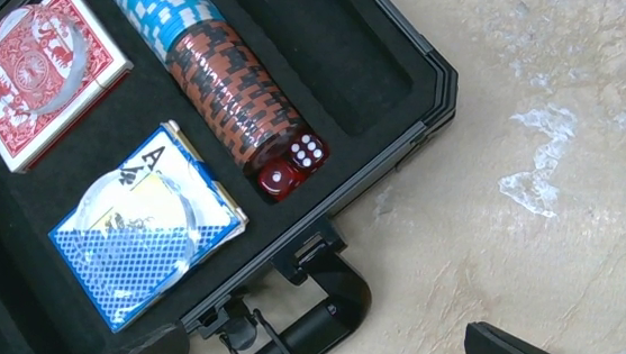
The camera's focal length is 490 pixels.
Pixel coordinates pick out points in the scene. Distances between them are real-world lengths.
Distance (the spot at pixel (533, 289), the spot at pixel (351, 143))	12.7 cm.
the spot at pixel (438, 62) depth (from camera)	22.5 cm.
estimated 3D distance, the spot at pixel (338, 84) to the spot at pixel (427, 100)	5.4 cm.
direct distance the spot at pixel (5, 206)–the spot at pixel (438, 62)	27.2 cm.
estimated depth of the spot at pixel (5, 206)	30.8 cm.
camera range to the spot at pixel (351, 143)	23.4 cm.
